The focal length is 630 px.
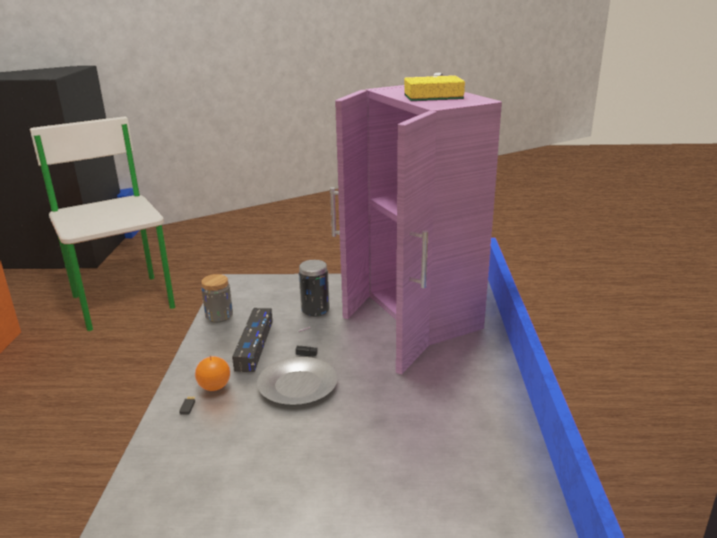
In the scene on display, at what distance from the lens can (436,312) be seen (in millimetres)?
1374

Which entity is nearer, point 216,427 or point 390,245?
point 216,427

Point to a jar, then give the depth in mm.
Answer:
[314,288], 1489 mm

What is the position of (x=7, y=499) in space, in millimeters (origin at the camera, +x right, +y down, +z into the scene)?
(-1088, 716, 1944)

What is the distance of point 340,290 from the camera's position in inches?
65.03

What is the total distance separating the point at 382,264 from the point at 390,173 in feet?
0.77

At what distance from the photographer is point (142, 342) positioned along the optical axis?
108.71 inches

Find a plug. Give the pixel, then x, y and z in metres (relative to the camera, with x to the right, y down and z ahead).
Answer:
[187, 405], at (-0.329, 0.263, 1.209)

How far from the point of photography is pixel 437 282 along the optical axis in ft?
4.40

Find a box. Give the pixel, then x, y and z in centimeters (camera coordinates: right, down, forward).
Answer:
[253, 340], at (-22.9, 15.5, 136.3)

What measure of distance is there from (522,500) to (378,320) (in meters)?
0.61

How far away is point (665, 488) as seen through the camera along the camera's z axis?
193.6 centimetres

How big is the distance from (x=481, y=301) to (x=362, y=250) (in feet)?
1.02

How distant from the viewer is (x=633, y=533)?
1.79 m

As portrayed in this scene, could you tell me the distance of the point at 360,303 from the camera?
1565 millimetres

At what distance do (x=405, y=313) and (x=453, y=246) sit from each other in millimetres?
188

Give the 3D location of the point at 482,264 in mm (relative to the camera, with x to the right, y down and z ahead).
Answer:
(274, -9, 1382)

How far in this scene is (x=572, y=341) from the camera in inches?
106.37

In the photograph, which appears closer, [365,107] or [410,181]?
[410,181]

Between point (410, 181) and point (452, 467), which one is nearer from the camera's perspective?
point (452, 467)
